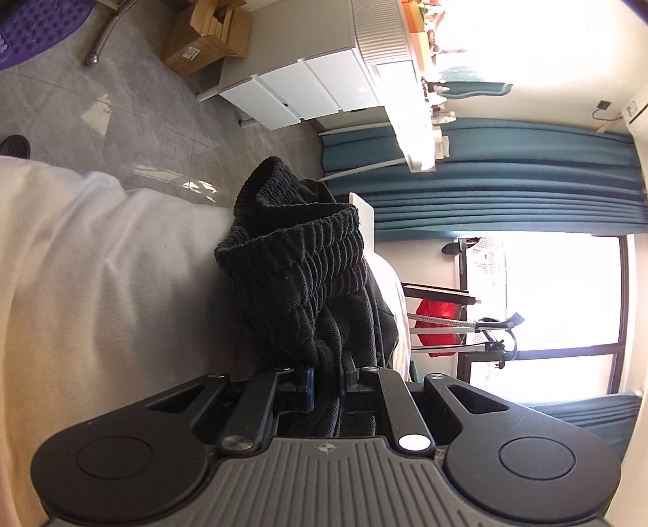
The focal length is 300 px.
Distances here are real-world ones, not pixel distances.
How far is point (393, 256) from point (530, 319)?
3.652 feet

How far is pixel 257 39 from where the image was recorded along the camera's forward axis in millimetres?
796

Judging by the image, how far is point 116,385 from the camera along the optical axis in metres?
0.12

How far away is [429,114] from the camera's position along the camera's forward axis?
1133mm

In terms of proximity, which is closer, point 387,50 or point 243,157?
point 387,50

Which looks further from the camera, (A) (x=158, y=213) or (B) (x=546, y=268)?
(B) (x=546, y=268)

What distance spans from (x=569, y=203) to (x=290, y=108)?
178.2 centimetres

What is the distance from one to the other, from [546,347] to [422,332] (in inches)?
44.17

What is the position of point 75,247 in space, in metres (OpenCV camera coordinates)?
(-0.126, -0.018, 0.111)

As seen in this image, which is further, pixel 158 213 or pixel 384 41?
pixel 384 41

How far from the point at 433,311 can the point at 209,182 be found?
1215 mm

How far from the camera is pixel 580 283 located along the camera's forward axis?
165.0cm

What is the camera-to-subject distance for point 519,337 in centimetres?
182.2

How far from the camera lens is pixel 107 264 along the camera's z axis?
0.13 metres

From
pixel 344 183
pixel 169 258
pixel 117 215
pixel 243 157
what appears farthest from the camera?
pixel 344 183

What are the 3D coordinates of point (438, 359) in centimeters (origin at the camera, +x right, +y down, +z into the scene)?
(75.2, 51.9, 192.9)

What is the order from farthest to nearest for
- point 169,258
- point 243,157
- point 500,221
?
1. point 500,221
2. point 243,157
3. point 169,258

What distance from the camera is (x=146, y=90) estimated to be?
68.8 centimetres

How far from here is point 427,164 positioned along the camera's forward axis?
5.172 feet

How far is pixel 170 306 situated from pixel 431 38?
1.07m

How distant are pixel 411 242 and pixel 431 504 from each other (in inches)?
78.61

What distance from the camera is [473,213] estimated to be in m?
1.71

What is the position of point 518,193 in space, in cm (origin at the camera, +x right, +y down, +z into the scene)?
(121.8, -57.4, 159.3)
